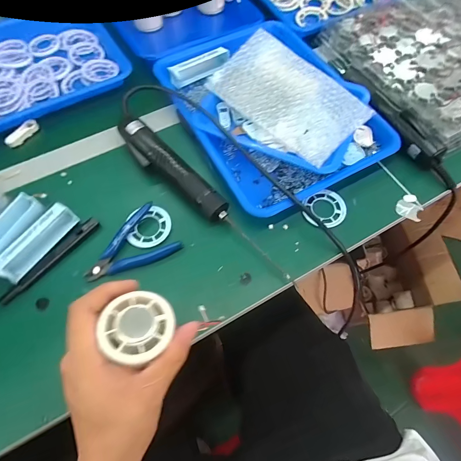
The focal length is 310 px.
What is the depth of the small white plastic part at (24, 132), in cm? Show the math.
Edges: (7, 146), (37, 122)
Physical size ~ 5.8 cm
Size in the image = sqrt((37 - 7)**2 + (146 - 122)**2) = 38 px
Depth = focal length * physical size / size in the image = 310 * 5.8 / 38 = 47.3 cm
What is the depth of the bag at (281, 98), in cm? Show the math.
Edges: (231, 56), (342, 143)
Physical size ~ 19.9 cm
Size in the image = sqrt((342 - 231)**2 + (143 - 56)**2) = 141 px
Depth = focal length * physical size / size in the image = 310 * 19.9 / 141 = 43.8 cm
